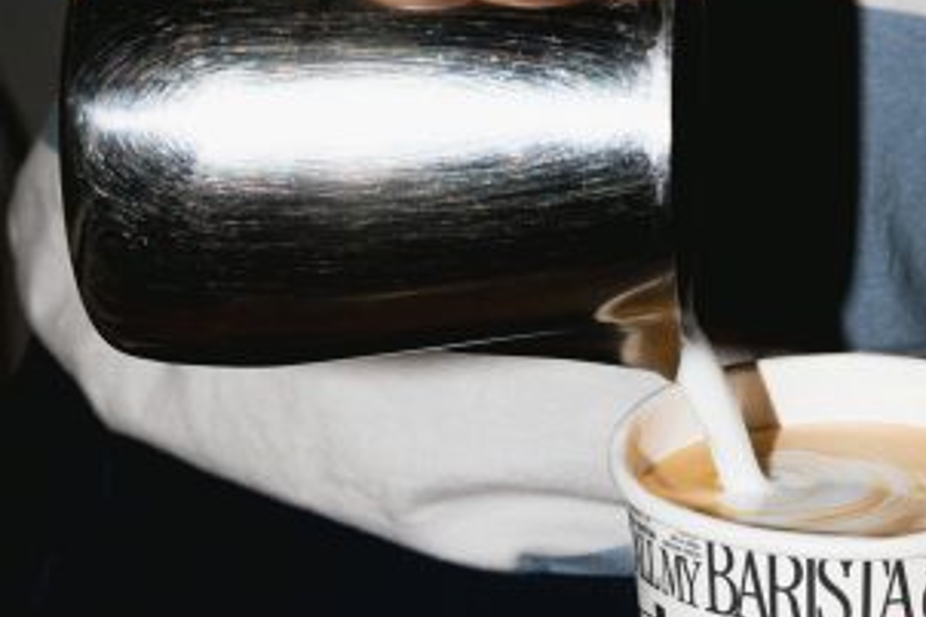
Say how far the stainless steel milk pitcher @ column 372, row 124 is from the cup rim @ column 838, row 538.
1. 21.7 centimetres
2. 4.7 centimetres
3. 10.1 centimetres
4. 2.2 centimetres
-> 3. 10.1 centimetres
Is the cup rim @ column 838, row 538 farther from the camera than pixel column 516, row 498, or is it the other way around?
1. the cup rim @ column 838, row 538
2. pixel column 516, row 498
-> 2. pixel column 516, row 498
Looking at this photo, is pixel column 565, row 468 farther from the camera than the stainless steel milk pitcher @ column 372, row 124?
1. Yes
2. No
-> 1. Yes
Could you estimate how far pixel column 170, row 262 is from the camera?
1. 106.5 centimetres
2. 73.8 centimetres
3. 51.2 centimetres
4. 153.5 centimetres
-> 3. 51.2 centimetres
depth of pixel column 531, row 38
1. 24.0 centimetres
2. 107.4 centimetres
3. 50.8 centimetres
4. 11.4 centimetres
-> 3. 50.8 centimetres
